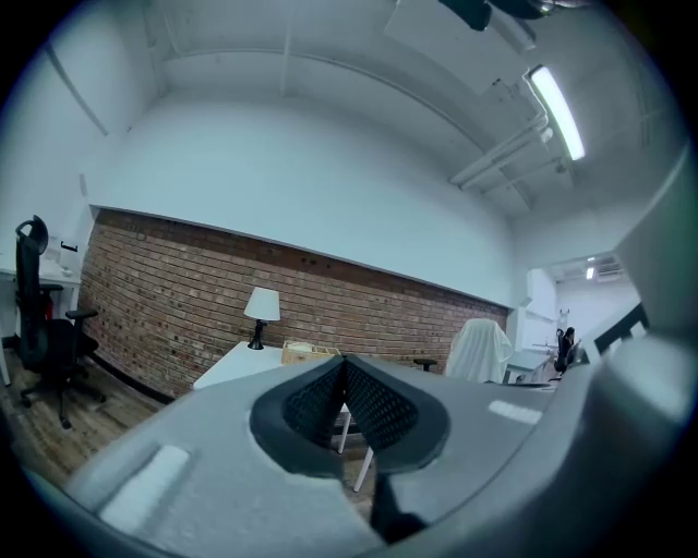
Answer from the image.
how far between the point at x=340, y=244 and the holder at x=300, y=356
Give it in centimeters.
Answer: 76.0 cm
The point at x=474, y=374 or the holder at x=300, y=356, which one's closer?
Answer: the holder at x=300, y=356
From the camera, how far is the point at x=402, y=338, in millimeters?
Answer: 1371 mm
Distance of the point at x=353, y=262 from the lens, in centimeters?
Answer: 118.4 cm
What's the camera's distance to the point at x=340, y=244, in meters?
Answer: 1.143 m
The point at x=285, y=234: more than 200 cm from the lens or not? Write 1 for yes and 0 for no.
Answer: 0
